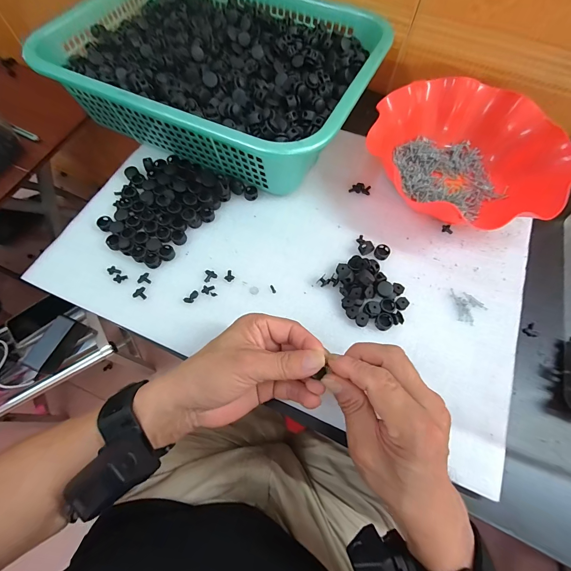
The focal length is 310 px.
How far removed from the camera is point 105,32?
0.420 metres

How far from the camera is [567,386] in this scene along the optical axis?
315 mm

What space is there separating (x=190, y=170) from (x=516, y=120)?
1.395 ft

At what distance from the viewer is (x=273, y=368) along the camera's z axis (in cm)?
24.0

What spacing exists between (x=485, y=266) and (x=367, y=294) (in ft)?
0.517

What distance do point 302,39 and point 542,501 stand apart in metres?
0.589

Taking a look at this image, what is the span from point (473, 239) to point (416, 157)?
0.434ft

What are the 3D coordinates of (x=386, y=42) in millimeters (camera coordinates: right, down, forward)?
(127, -304, 389)

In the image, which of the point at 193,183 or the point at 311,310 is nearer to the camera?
the point at 311,310

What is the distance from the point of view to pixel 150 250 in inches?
13.98

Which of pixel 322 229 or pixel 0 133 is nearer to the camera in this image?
pixel 322 229

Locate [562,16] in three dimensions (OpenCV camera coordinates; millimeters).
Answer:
(326, -316, 366)

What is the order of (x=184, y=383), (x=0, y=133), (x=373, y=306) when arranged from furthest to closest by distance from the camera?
(x=0, y=133) > (x=373, y=306) > (x=184, y=383)

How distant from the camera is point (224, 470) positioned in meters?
0.383

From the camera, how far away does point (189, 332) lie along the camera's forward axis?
0.325 metres

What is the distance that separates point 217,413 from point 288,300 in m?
0.135

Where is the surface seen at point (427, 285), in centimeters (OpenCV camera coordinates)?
(16.1, 0.0, 35.3)

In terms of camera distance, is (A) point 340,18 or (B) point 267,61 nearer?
(B) point 267,61

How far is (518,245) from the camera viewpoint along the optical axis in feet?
1.259

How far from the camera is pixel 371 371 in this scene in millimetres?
216

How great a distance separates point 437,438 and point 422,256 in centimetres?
22.8

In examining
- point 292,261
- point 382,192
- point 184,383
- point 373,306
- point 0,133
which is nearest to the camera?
point 184,383

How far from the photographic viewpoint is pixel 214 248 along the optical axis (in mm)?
367
